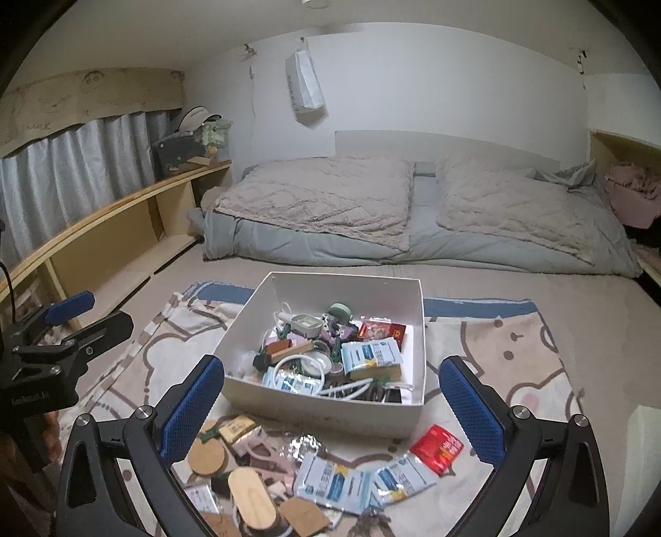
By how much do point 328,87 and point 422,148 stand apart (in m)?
0.509

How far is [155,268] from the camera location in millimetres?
786

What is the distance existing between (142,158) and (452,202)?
1.378 metres

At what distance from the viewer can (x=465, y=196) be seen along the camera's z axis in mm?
758

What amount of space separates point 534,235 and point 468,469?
0.781 meters

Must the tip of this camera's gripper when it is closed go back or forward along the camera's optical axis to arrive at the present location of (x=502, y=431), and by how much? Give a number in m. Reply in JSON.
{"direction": "back", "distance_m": 0.073}

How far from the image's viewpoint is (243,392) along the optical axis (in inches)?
12.89

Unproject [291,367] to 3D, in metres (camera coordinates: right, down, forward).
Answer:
(-0.069, 0.138, 0.402)

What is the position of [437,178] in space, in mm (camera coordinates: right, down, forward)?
(428, -433, 919)

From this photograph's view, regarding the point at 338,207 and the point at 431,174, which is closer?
the point at 338,207

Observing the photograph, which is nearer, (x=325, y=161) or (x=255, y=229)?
(x=255, y=229)

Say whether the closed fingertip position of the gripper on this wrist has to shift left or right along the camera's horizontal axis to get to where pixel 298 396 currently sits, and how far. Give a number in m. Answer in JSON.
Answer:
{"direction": "left", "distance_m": 0.043}

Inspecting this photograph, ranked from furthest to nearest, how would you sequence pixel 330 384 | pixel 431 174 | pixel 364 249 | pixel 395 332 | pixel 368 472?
pixel 431 174
pixel 364 249
pixel 395 332
pixel 330 384
pixel 368 472

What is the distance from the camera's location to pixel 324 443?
1.069 feet

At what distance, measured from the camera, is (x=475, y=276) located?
27.49 inches

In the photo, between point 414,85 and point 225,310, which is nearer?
point 225,310

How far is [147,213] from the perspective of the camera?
3.059ft

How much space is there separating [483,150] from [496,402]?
1226 mm

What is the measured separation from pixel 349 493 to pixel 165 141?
142.8 cm

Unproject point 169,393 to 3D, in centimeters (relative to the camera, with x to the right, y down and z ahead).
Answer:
(-6.0, 4.0, 7.3)

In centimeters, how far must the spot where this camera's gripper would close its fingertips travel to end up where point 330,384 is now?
27.8

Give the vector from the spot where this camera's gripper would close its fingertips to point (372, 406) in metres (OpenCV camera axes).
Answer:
(0.045, 0.105, 0.140)

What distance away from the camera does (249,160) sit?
115.6 centimetres

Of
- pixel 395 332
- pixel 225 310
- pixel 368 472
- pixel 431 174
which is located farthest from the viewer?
pixel 431 174

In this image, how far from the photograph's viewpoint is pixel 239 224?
0.825m

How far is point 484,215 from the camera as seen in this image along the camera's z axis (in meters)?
0.723

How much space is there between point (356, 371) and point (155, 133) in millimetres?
1451
